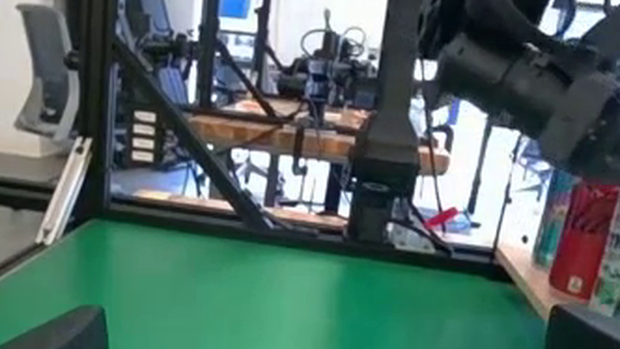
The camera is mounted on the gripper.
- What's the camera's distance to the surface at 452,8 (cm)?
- Close to 47.8 cm.
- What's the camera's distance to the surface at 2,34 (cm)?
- Close to 352.3 cm.
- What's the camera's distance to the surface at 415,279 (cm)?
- Close to 76.8 cm.
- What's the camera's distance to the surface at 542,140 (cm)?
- Close to 37.8 cm.
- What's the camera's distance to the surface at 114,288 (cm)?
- Close to 61.8 cm.
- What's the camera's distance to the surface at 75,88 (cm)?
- Close to 79.3 cm.
